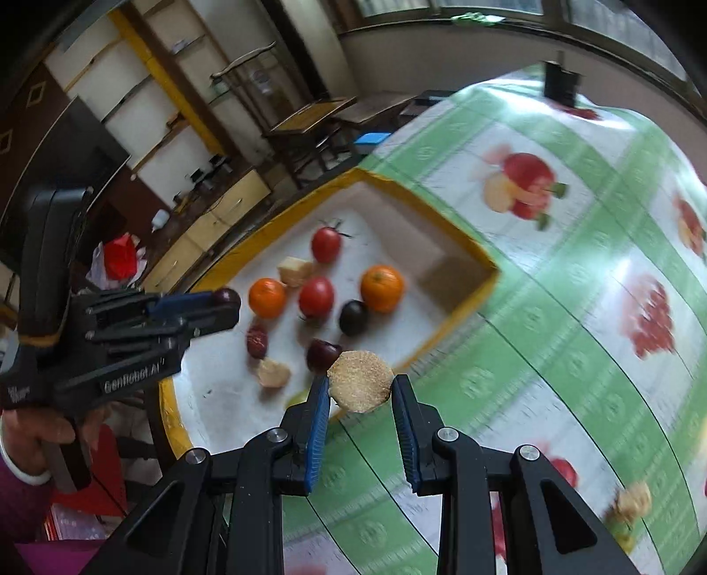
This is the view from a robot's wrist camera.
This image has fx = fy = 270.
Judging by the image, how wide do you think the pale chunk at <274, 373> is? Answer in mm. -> ~30mm
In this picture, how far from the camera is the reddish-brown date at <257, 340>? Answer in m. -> ~0.228m
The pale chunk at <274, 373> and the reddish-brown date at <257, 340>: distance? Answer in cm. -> ~3.7cm
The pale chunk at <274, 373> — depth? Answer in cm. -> ~20.9cm
